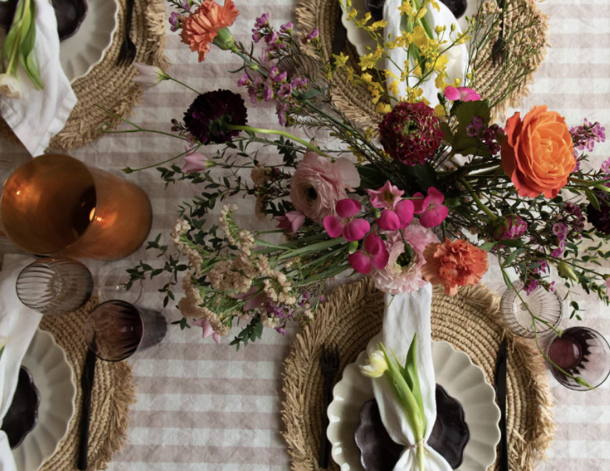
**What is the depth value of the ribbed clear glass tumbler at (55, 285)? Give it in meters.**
about 0.827 m

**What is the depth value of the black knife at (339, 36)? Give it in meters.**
about 0.860 m

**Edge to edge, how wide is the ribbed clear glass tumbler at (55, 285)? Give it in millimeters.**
about 74 mm

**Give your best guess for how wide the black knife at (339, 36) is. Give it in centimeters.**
about 1.7 cm

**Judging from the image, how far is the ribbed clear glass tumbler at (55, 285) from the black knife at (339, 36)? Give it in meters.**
about 0.510 m

